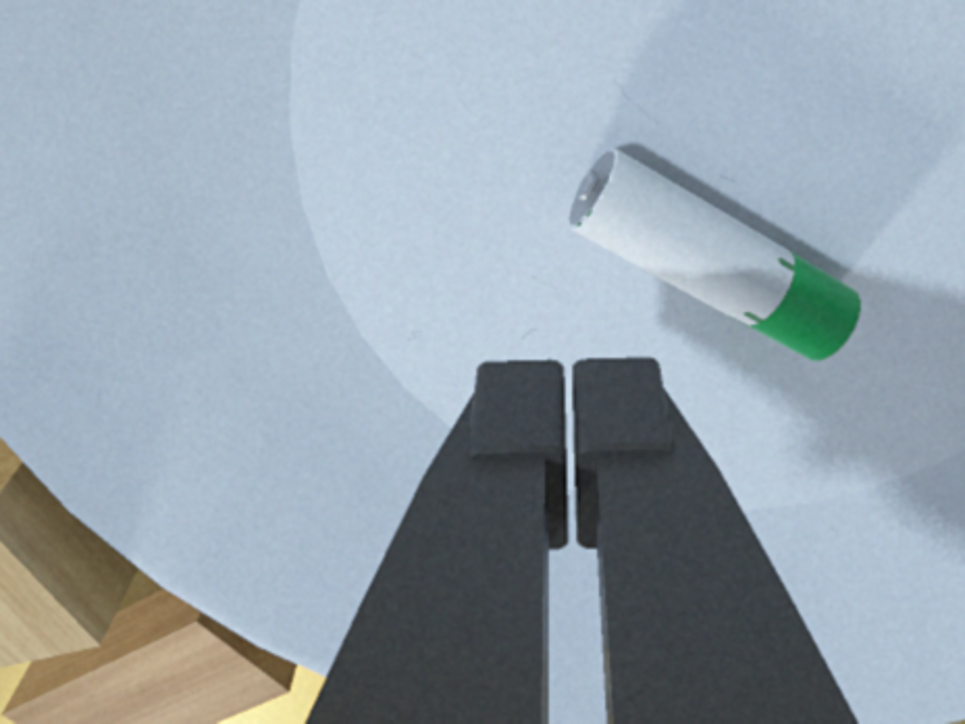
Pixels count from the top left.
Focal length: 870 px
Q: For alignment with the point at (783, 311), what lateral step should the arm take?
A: Right: 4 centimetres
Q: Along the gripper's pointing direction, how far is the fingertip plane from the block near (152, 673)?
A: 3 centimetres
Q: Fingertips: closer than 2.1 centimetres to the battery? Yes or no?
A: No
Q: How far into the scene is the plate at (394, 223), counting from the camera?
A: 15 centimetres
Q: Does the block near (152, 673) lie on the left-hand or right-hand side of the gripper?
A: Left
